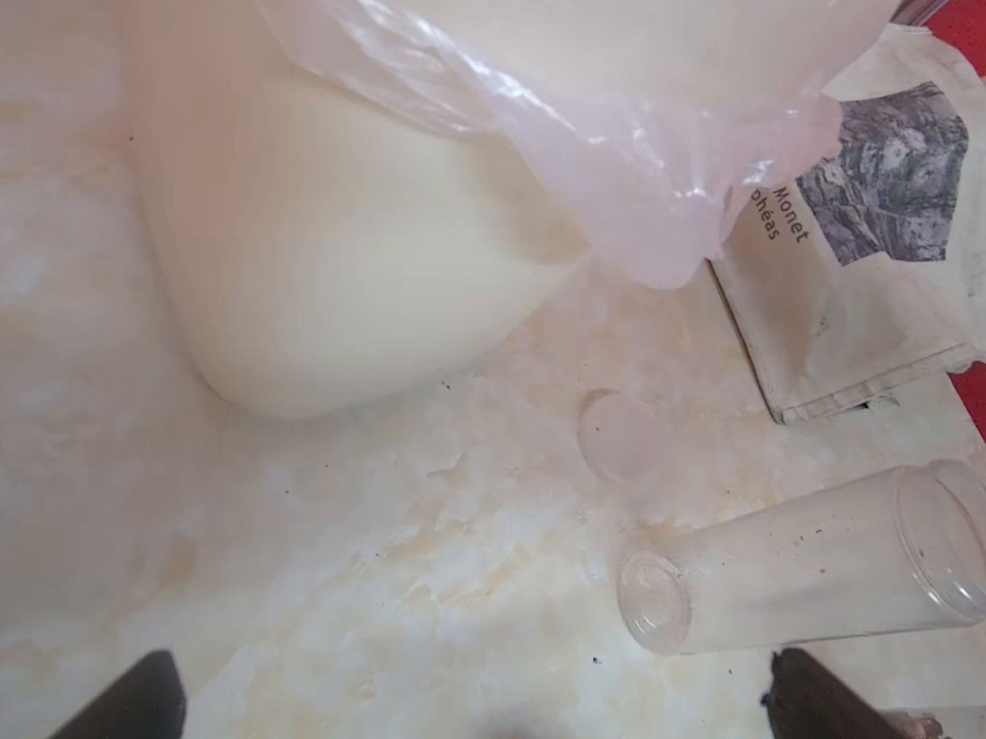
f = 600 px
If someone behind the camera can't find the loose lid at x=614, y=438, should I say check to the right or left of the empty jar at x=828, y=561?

left

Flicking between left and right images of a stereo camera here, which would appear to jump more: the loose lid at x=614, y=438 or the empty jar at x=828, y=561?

the empty jar

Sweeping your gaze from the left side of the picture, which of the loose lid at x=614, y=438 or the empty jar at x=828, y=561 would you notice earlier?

the loose lid

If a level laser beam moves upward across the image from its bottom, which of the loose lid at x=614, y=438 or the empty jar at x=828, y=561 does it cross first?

the empty jar

